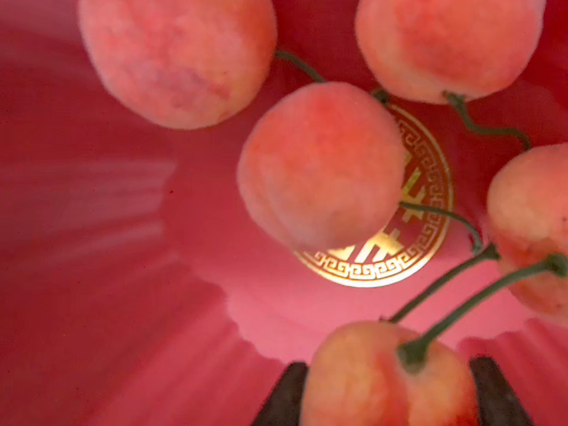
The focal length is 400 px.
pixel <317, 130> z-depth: 9 centimeters
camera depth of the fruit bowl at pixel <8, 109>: 13 centimeters
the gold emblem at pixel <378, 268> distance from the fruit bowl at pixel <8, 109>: 11 centimeters
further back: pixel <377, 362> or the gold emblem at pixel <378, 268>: The gold emblem at pixel <378, 268>
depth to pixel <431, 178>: 12 centimeters
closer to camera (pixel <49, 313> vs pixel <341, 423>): Pixel <341, 423>
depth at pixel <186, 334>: 16 centimeters
